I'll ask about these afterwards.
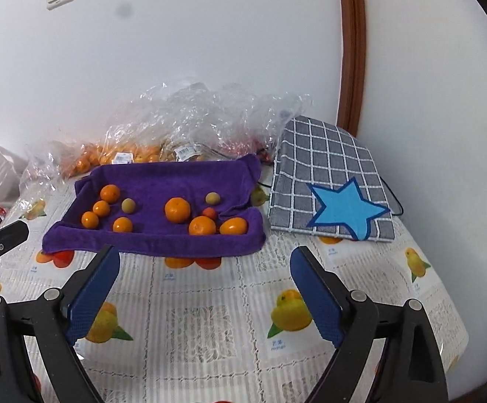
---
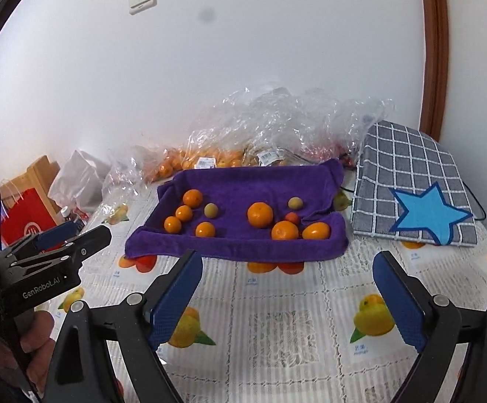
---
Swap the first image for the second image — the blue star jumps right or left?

right

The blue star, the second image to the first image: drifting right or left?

left

